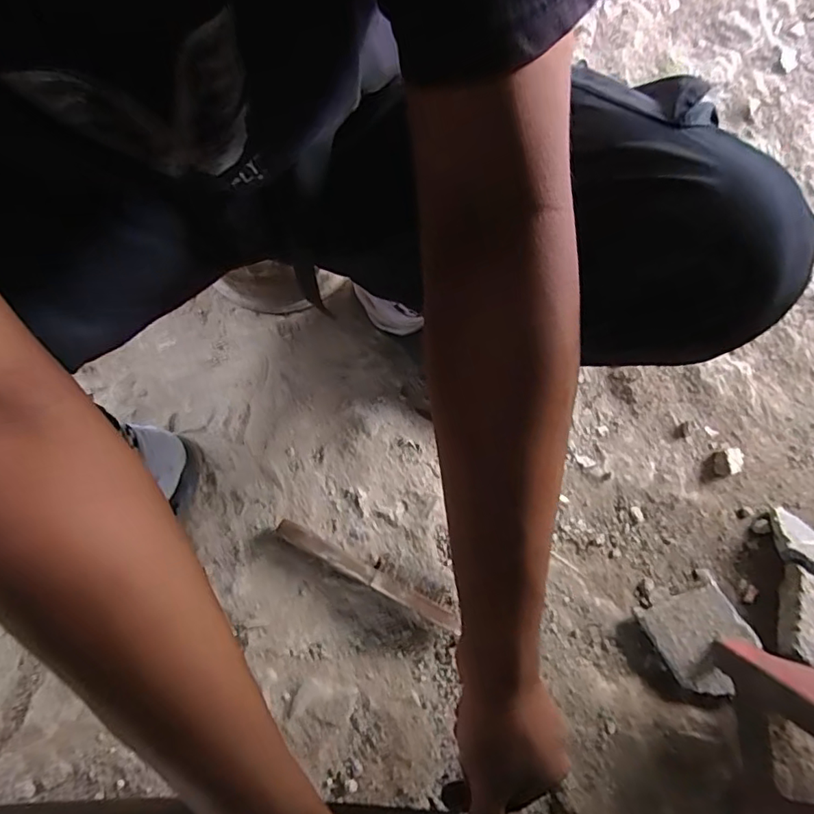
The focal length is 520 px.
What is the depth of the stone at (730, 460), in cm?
68.3
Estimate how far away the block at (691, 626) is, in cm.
60.7
